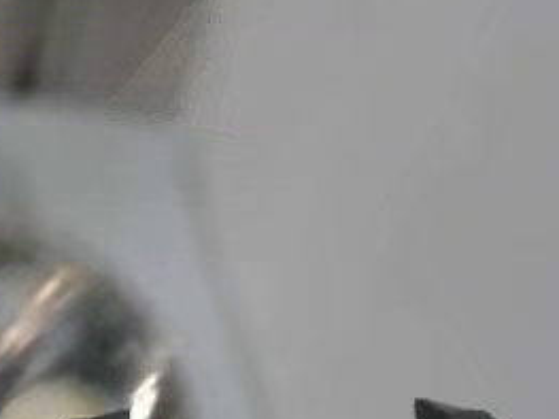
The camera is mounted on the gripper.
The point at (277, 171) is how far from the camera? 715 mm
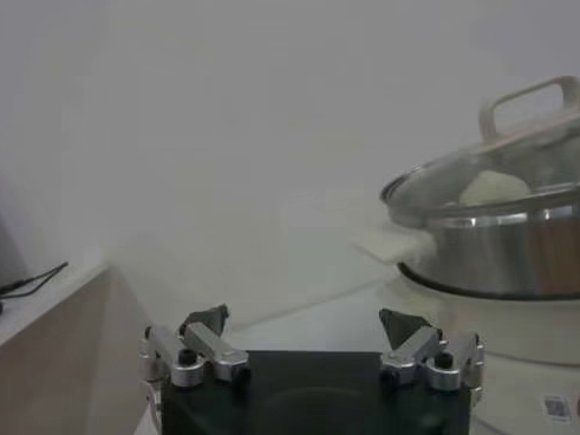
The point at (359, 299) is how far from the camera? 679 mm
